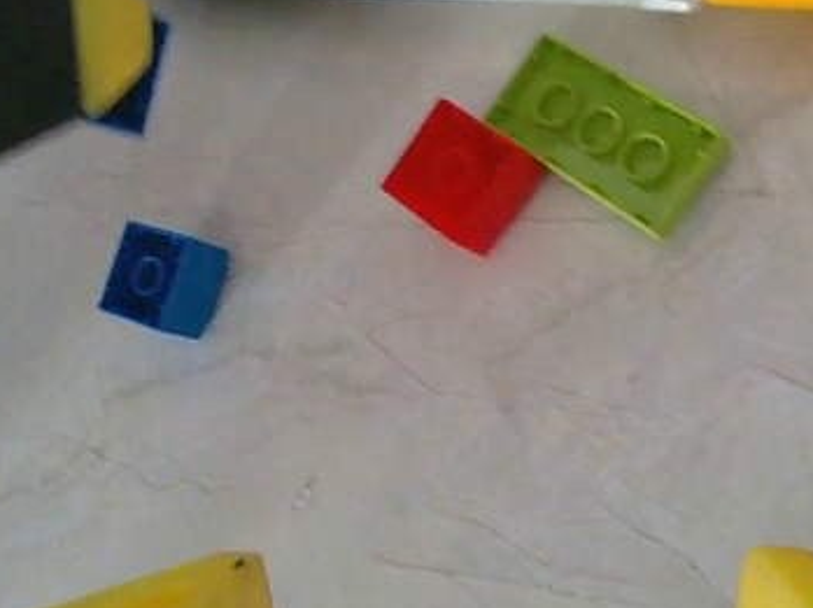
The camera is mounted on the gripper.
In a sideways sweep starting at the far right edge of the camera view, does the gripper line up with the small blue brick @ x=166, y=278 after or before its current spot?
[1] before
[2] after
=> [2]
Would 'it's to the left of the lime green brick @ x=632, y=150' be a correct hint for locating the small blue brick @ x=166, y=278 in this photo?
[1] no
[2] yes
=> [2]
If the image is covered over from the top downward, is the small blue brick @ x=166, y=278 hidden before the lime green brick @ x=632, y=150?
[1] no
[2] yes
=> [1]
